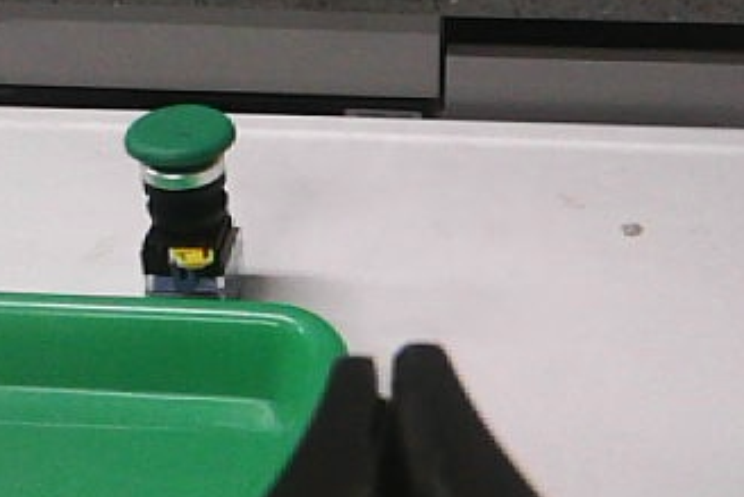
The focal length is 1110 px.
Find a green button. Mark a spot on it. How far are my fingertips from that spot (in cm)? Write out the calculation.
Where the fingertips would meet: at (407, 436), depth: about 11.7 cm
Green button: at (187, 135), depth: about 38.6 cm
Forward = object depth - fingertip depth = 38.6 - 11.7 = 26.9 cm
Right of the fingertips: about -6.9 cm
Down from the fingertips: about -3.0 cm
Straight-line distance = sqrt(forward^2 + right^2 + down^2) = sqrt(26.9^2 + (-6.9)^2 + (-3.0)^2) = 27.9 cm
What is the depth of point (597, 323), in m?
0.411
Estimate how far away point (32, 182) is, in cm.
50.9
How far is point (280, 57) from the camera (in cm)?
55.9
